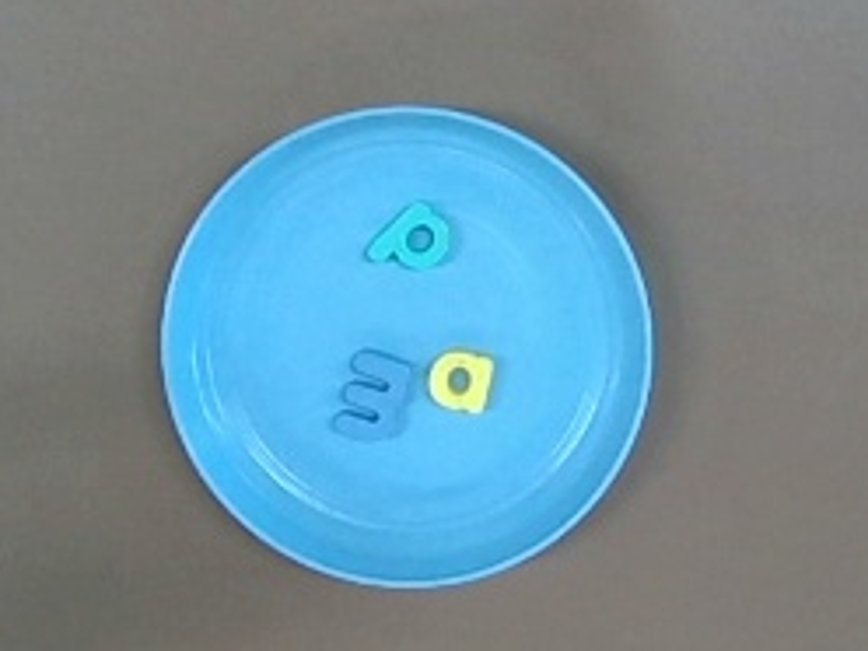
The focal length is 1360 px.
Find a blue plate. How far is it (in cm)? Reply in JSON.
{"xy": [407, 316], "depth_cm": 56.3}
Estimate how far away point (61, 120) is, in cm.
55.7
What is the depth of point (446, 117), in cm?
53.4
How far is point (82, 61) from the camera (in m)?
0.553
